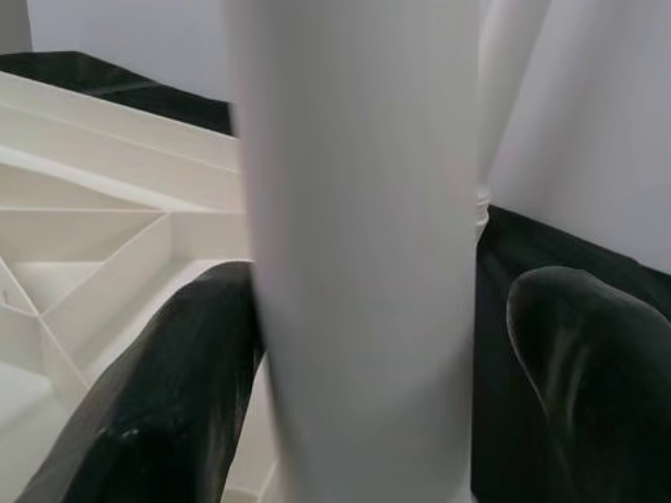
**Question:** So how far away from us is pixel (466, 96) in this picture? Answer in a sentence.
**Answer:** Pixel (466, 96) sits 2.8 inches from the camera.

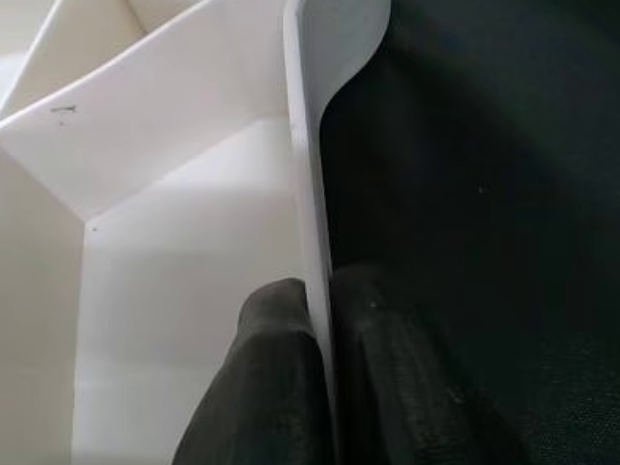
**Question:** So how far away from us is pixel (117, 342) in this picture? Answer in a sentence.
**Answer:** Pixel (117, 342) sits 5.6 inches from the camera.

